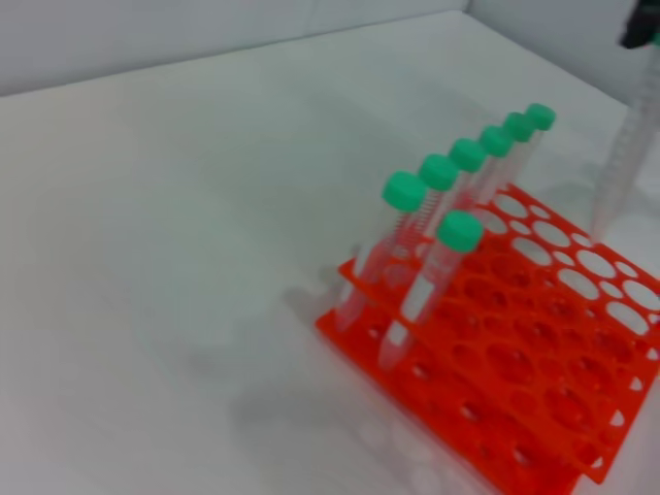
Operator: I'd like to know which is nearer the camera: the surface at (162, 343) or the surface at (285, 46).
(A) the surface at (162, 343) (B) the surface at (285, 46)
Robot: A
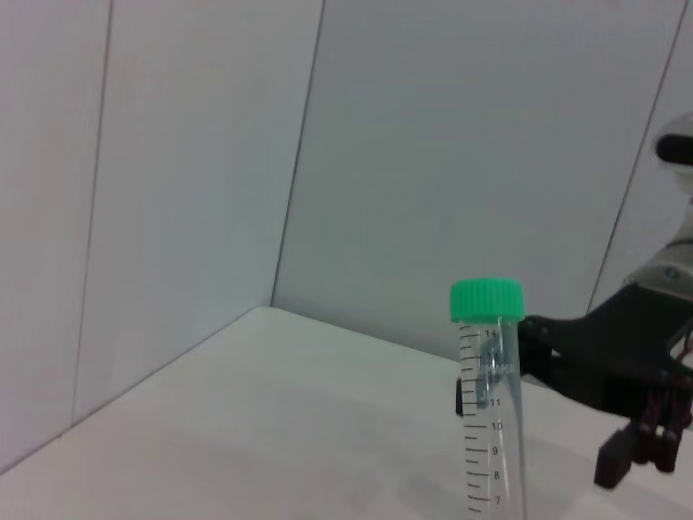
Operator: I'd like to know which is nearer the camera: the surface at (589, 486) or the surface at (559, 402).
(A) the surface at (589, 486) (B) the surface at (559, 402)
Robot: A
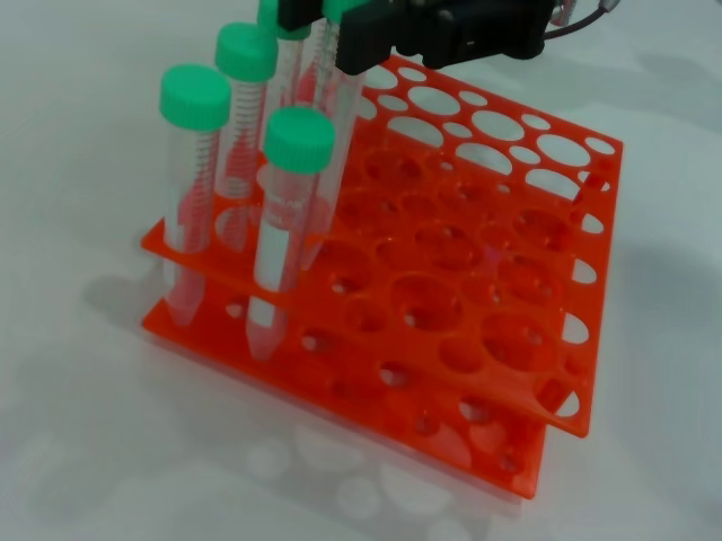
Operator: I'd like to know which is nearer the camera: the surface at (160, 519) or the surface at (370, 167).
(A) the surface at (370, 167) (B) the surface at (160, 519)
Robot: B
